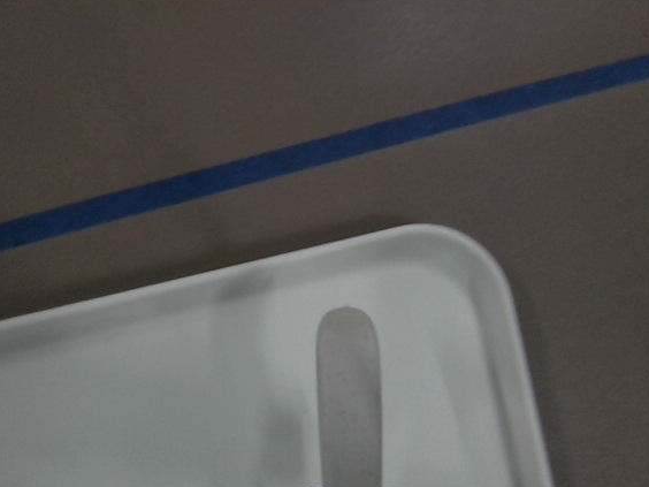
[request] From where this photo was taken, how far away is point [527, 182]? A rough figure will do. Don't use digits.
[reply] Nine inches.
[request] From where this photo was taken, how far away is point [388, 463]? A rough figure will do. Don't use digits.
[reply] Eight inches.
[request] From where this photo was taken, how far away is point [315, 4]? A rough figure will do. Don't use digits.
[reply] Nine inches.
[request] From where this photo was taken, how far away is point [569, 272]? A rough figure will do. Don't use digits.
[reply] Nine inches.
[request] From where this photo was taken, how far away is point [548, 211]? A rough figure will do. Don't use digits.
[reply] Nine inches.
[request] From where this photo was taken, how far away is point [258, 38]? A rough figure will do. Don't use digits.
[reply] Nine inches.
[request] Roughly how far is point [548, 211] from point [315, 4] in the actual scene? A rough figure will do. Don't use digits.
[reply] Five inches.
